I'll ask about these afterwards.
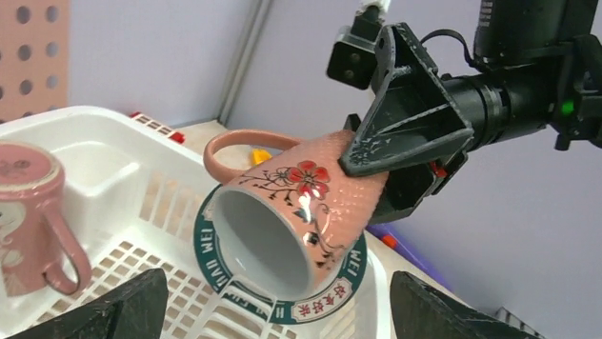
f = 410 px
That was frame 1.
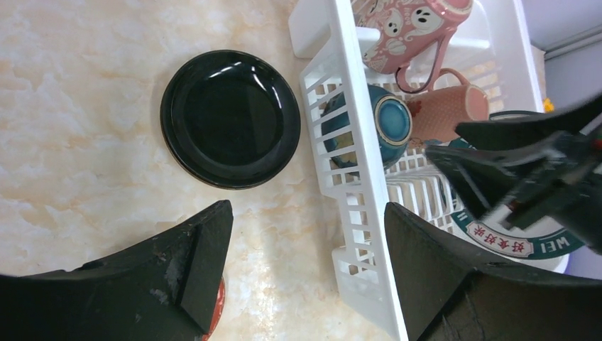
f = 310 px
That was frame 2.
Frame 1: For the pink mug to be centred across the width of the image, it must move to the right.
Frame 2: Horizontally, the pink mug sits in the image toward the right.
